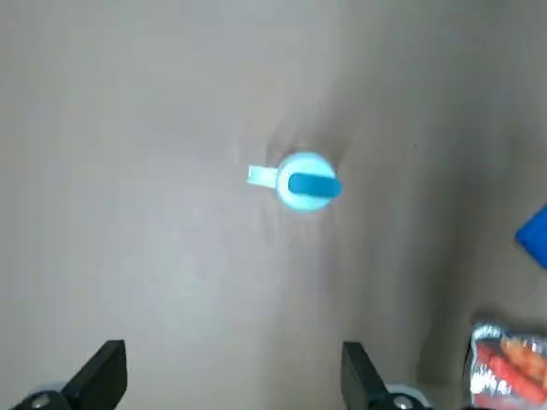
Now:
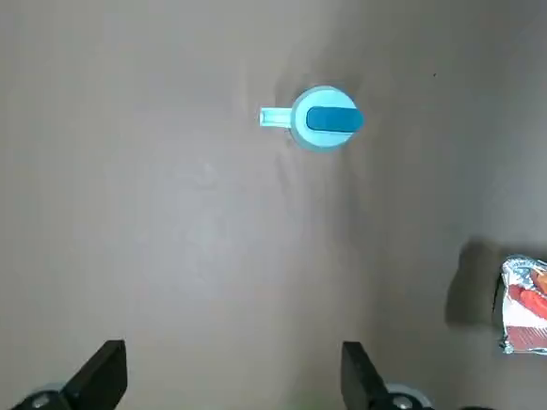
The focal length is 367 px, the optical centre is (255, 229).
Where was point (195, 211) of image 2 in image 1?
[179, 256]
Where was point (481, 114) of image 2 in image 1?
[453, 187]
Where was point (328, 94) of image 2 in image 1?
[310, 162]
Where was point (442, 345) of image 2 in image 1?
hidden
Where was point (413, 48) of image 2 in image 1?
[393, 124]
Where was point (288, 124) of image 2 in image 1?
[273, 184]
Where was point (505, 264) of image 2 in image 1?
[475, 331]
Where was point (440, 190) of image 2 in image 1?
[414, 254]
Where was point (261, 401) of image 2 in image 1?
out of view
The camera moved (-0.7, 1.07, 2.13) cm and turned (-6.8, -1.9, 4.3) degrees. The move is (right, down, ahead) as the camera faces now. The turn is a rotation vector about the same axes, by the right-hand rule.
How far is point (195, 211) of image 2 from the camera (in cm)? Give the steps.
Match in image 1: (179, 256)
Lens distortion: small
With the camera's turn undone = (179, 256) rotated by (6.8, 1.9, -4.3) degrees = (192, 218)
Shift in y = 218 − 211 = 7 px, too small to triangulate
Estimated depth ≈ 58.0 cm
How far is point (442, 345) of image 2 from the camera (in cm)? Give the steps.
Match in image 1: hidden, so can't triangulate
Estimated depth ≈ 61.0 cm
